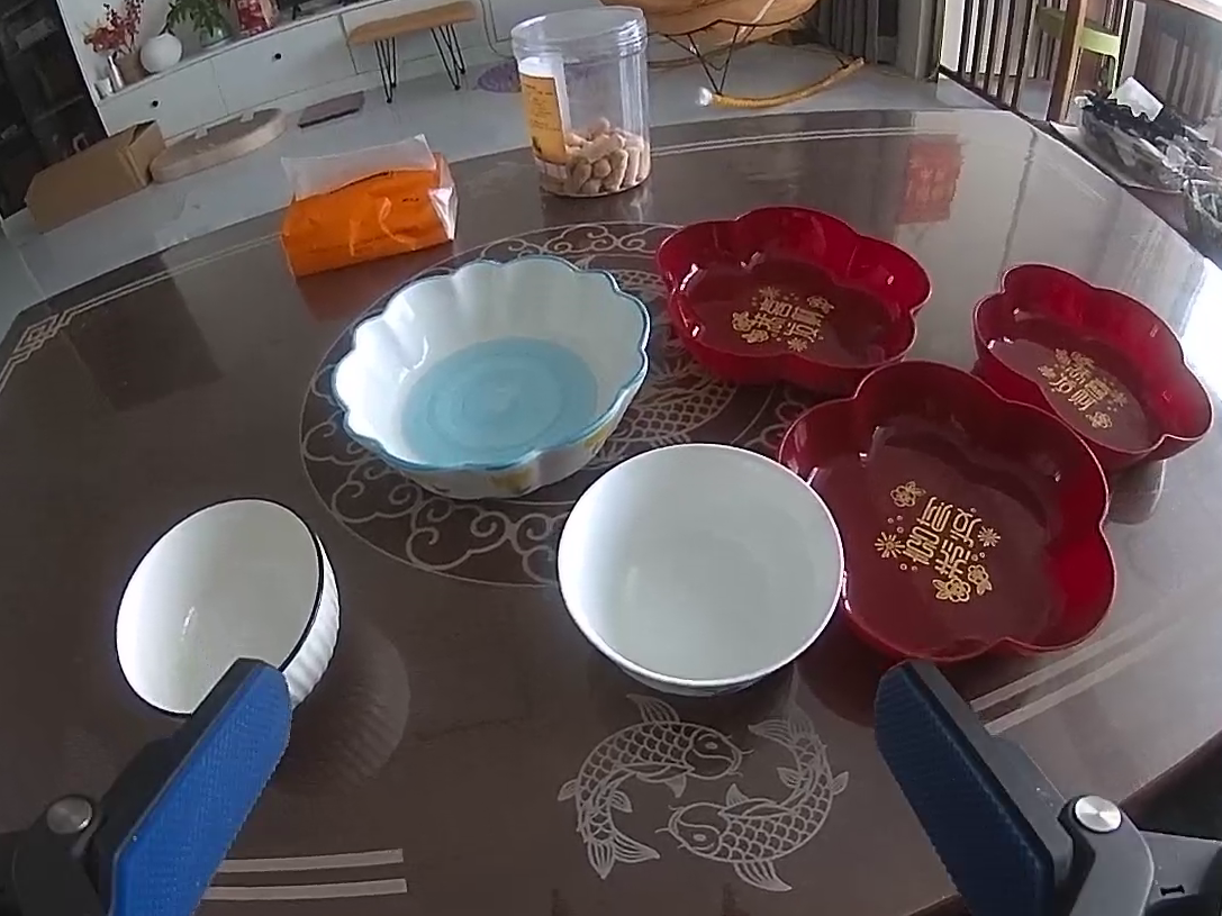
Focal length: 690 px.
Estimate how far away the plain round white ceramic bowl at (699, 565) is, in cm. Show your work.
Real size ≈ 11.1 cm
Opposite edges: (608, 658), (794, 473)
Size in pixels = √((794 − 608)² + (658 − 473)²) = 262 px
Depth = focal length × real size / size in pixels = 690 × 11.1 / 262 = 29.2 cm
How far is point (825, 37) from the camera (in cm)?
229.9
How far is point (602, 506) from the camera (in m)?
0.29
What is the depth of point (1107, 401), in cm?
35.7
